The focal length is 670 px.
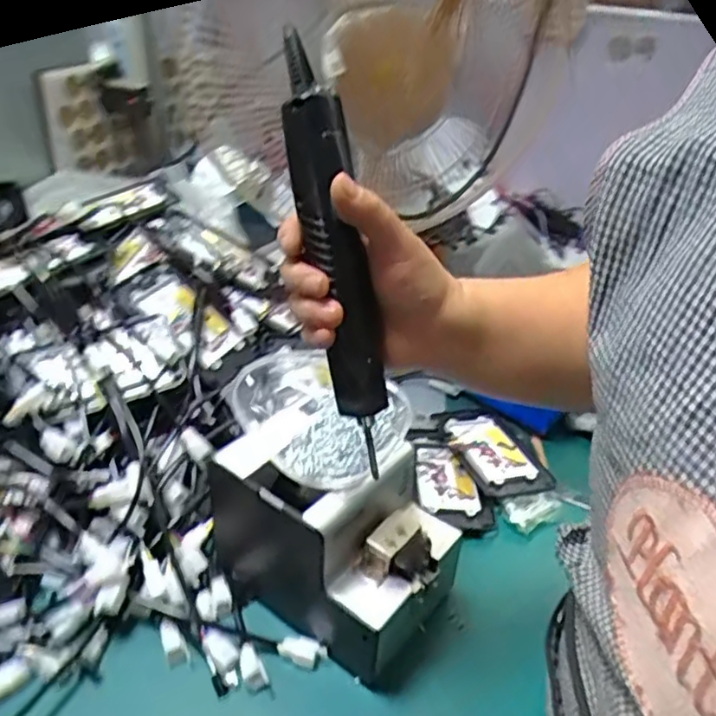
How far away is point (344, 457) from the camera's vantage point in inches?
20.97

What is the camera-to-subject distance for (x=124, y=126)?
1.115 metres

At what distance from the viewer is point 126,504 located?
0.591m

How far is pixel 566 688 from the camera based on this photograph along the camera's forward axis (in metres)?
0.389

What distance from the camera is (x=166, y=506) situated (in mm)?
627

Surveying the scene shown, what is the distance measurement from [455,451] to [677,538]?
1.606ft

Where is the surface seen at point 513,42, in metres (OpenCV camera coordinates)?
(0.161, -0.326, 0.693)

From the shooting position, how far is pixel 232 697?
0.533 meters

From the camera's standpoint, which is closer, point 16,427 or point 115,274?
point 16,427

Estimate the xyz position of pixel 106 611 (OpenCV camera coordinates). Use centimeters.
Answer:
(-20.7, 20.9, 55.2)

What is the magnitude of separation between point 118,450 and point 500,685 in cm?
40.3

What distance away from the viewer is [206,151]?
3.391 feet

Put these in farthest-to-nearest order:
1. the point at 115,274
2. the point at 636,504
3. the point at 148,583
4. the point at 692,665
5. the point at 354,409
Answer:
the point at 115,274, the point at 148,583, the point at 354,409, the point at 636,504, the point at 692,665

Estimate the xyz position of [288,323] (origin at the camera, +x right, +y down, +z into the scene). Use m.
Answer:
(-0.086, -0.043, 0.834)

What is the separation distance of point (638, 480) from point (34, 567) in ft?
1.684

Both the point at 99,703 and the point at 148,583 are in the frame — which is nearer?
the point at 99,703

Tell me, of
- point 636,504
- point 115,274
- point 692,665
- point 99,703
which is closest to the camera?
point 692,665

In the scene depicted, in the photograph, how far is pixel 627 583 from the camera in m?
0.307

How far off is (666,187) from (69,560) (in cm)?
54.9

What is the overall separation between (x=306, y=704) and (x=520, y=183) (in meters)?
0.842

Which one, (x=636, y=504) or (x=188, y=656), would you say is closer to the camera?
(x=636, y=504)

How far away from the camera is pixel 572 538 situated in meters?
0.400

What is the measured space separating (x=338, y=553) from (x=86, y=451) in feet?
0.877
